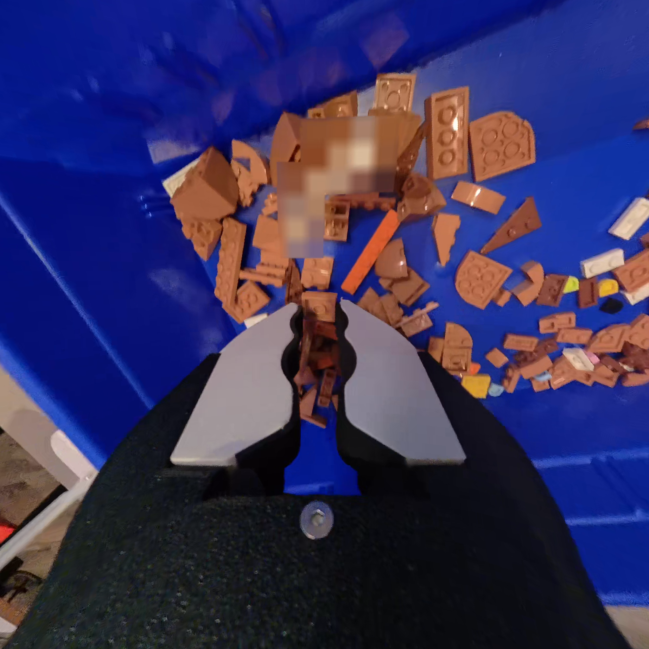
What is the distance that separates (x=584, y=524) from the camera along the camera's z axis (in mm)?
119

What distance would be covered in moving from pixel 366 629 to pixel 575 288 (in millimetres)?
177

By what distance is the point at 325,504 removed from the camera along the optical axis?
52 millimetres

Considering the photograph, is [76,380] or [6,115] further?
[76,380]

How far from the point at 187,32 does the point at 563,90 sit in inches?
5.63

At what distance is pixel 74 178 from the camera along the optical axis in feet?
0.35

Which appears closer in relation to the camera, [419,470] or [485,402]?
[419,470]

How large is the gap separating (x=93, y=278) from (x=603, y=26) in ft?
0.71

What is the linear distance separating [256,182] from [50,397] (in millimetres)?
114

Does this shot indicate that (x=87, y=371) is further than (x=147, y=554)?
Yes

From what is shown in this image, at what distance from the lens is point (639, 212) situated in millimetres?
132

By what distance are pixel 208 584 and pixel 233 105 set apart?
0.14 metres

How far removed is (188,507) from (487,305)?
0.17 m

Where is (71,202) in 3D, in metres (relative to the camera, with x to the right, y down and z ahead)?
(-0.095, -0.046, 0.105)

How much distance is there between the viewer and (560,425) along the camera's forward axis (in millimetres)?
156

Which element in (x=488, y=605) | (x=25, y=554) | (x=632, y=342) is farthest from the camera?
(x=25, y=554)

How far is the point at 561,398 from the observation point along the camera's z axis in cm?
16.9

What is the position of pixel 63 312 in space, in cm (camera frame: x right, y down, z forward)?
(-9.0, -0.4, 9.6)

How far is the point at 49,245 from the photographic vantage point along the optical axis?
0.10 meters

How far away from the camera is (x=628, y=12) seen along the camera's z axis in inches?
4.24

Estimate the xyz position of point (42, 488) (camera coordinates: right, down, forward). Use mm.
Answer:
(-1867, 1086, 1840)

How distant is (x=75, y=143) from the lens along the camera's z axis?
0.314 ft

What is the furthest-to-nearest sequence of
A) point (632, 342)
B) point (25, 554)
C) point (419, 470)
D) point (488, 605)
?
point (25, 554) → point (632, 342) → point (419, 470) → point (488, 605)
